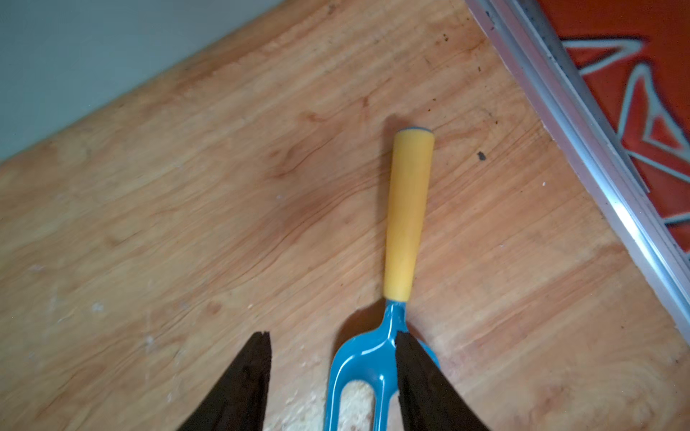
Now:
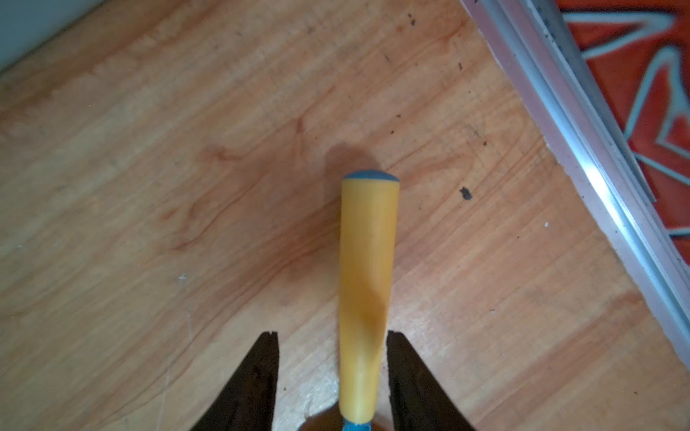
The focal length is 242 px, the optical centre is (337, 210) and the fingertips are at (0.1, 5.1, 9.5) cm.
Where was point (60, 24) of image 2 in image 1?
[226, 32]
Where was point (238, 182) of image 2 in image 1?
[321, 136]
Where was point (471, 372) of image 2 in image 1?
[483, 291]
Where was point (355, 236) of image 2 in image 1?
[403, 168]
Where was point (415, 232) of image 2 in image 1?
[443, 181]
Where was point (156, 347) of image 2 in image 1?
[256, 243]
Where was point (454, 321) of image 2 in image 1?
[470, 250]
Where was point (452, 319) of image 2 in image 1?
[468, 248]
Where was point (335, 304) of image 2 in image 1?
[382, 226]
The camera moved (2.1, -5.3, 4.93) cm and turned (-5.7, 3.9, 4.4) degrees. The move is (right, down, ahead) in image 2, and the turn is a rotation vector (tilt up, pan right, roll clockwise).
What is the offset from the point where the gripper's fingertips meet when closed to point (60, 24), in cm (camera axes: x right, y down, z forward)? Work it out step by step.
Match in image 1: (226, 32)
Lens distortion: small
Corrected for the turn = (226, 32) rotated by (5.7, -3.9, -4.4) degrees = (179, -5)
Disparity in x = 179 − 60 = 119 px
Pixels from centre = 179 − 337 = -158 px
Depth = (focal length × move right − pixels from centre × move ahead) / disparity = (242 × 2.1 − (-158) × 4.93) / 119 = (508.2 − (-778.94)) / 119 = 1287.14 / 119 = 10.8 cm
Right of the camera ≈ -12.5 cm
Down from the camera ≈ -7.8 cm
From the fingertips = (right, down, depth) − fingertips = (-12.5, -7.8, 10.8) − (0.1, 5.1, 9.5) = (-12.6, -12.9, 1.3) cm
Between the fingers? no
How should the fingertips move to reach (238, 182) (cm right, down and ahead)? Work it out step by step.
Match in image 1: (321, 136)
Lens distortion: small
Corrected for the turn = (321, 136) rotated by (5.7, -3.9, -4.4) degrees = (297, 110)
Disparity in y = 110 − 182 = -72 px
Pixels from centre = 110 − 210 = -100 px
Depth = (focal length × move down − pixels from centre × move ahead) / disparity = (242 × (-5.3) − (-100) × 4.93) / (-72) = (-1282.6 − (-493)) / (-72) = -789.6 / (-72) = 11.0 cm
Right of the camera ≈ -4.5 cm
Down from the camera ≈ -1.1 cm
From the fingertips = (right, down, depth) − fingertips = (-4.5, -1.1, 11.0) − (0.1, 5.1, 9.5) = (-4.6, -6.2, 1.5) cm
Between the fingers? no
